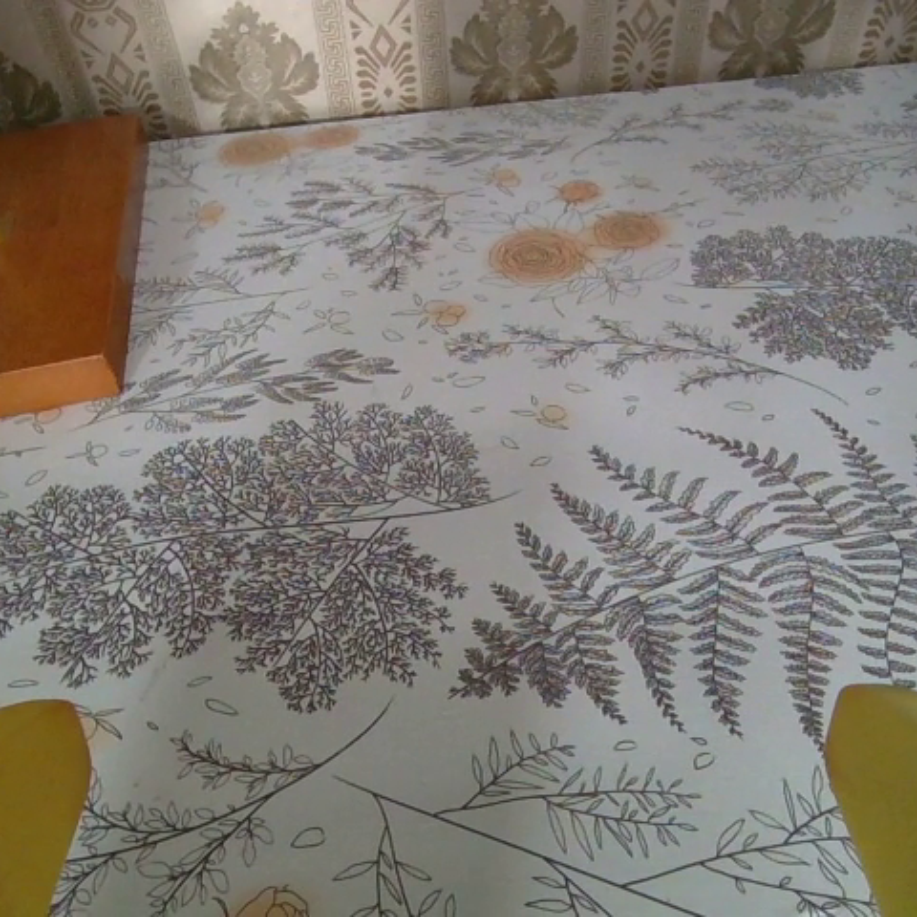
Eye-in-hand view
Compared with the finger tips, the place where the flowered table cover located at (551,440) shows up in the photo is higher.
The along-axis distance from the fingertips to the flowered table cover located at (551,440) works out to 141 mm.
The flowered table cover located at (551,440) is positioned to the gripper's right.
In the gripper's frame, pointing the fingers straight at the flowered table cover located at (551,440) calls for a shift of 32 mm to the right and 24 mm down.
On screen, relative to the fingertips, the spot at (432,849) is lower.
